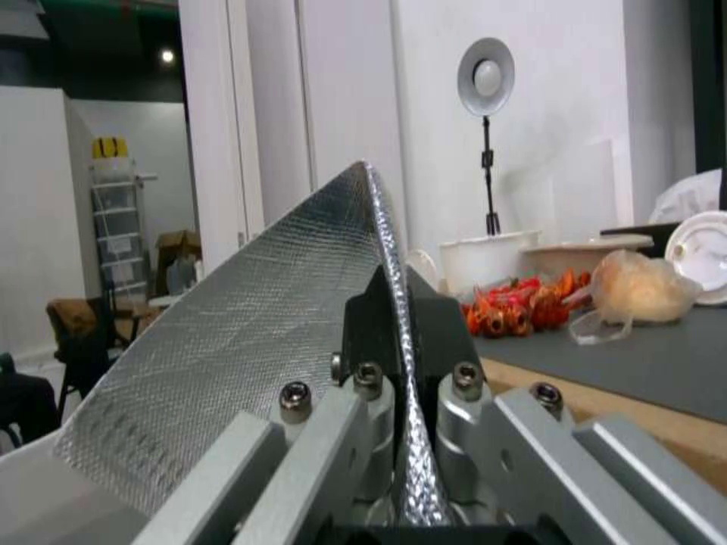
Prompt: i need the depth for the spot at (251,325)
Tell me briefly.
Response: Close to 0.173 m.

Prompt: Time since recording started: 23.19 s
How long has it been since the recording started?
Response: It has been 23.19 seconds since the recording started.

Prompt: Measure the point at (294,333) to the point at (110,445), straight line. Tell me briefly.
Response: ~0.088 m

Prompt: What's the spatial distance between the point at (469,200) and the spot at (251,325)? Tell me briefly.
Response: Roughly 1.189 m in a straight line.

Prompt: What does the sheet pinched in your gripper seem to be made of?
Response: It seems to be made of a shiny silver foil-like material with a textured surface.

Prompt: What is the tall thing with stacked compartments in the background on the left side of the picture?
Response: It looks like a stack of clear plastic storage drawers.

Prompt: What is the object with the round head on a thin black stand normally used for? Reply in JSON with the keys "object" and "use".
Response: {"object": "lamp", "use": "lighting up an area"}

